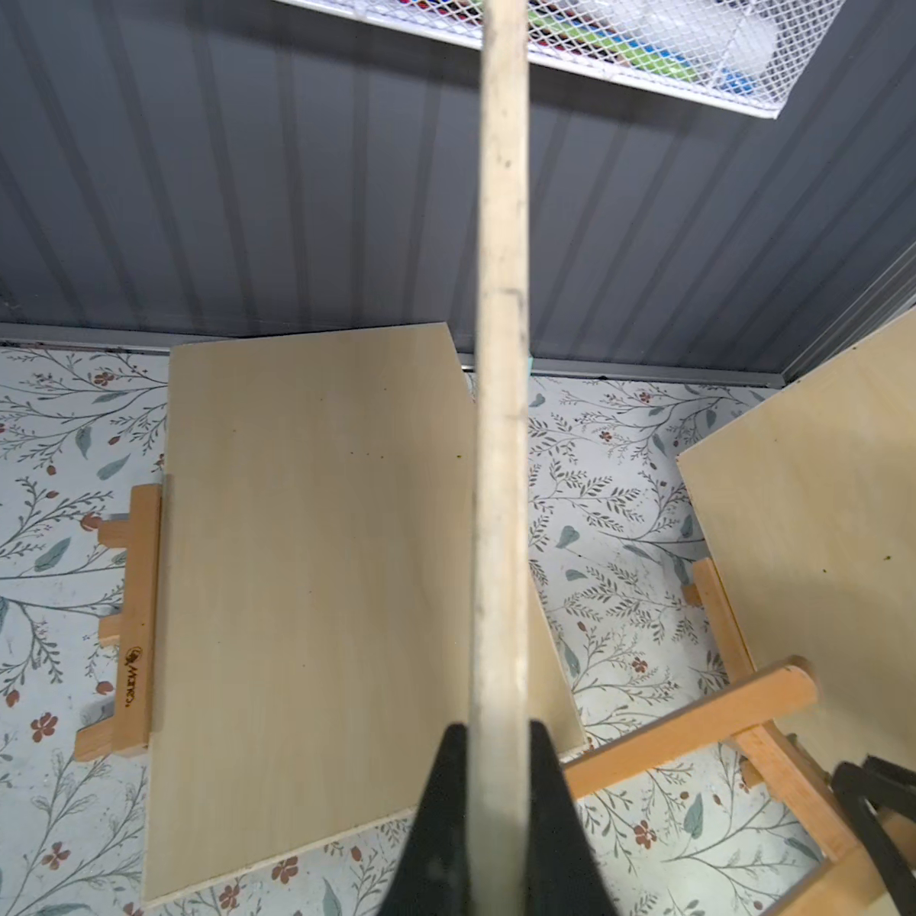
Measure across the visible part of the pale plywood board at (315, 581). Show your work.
Physical size ≈ 42.3 cm
Opposite edges: (303, 847), (327, 333)
Apparent size = √((327 - 303)² + (847 - 333)²) = 515 px
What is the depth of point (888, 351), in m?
0.416
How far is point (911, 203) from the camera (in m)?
0.557
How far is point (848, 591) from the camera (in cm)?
40.7
